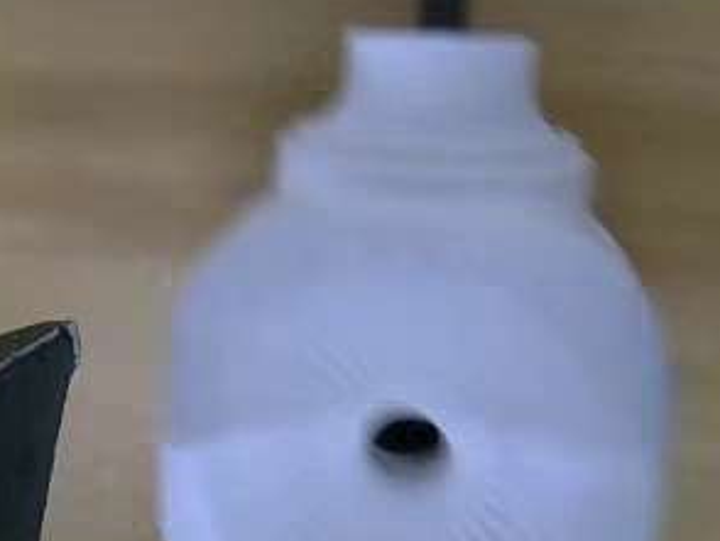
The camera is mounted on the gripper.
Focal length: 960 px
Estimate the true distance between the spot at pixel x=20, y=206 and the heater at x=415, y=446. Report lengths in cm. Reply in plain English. The distance from the spot at pixel x=20, y=206 to the heater at x=415, y=446 is 8.8cm.
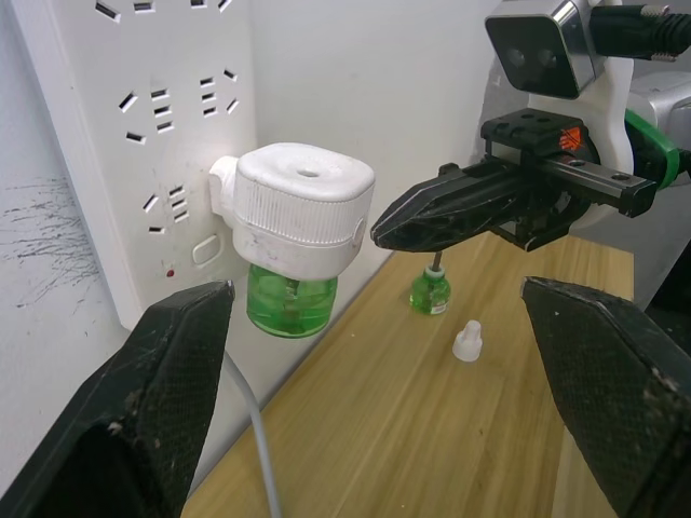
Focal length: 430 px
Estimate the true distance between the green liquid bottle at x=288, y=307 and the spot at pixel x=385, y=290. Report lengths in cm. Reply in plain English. The distance from the green liquid bottle at x=288, y=307 to the spot at pixel x=385, y=290 is 33.7cm.
